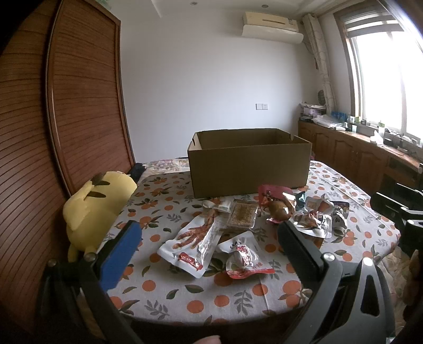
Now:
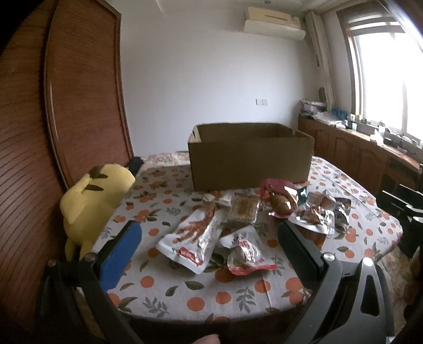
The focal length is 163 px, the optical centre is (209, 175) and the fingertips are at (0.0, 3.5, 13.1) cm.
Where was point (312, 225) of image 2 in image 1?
[309, 230]
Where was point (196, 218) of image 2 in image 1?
[195, 225]
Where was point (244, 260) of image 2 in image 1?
[242, 265]
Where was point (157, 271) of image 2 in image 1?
[159, 275]
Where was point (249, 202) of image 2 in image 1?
[247, 208]
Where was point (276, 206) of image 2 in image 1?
[274, 212]
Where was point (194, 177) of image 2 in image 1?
[194, 184]
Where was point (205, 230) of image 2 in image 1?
[204, 236]
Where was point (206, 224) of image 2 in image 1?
[205, 230]
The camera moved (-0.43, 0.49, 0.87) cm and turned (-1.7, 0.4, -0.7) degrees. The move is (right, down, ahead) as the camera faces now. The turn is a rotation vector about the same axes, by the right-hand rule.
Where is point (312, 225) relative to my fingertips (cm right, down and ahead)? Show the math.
Same point in image 1: (309, 230)
Lens distortion: too large to triangulate
Depth ≈ 21.4 cm
Right of the camera ≈ 16.4 cm
Down from the camera ≈ 8.0 cm
Offset = (right, down, depth) − fingertips = (16.4, 8.0, 21.4) − (0.0, 3.5, 13.1) = (16.4, 4.5, 8.3) cm
Between the fingers? no
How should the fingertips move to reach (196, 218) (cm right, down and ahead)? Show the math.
Same point in image 1: (195, 225)
Lens distortion: small
Without the rotation = (195, 225) rotated by (1.7, -0.4, 0.7) degrees = (193, 220)
Disparity in x = 193 − 196 = -3 px, too small to triangulate
Depth ≈ 28.3 cm
Right of the camera ≈ -2.5 cm
Down from the camera ≈ 7.8 cm
Offset = (right, down, depth) − fingertips = (-2.5, 7.8, 28.3) − (0.0, 3.5, 13.1) = (-2.5, 4.3, 15.2) cm
Between the fingers? no
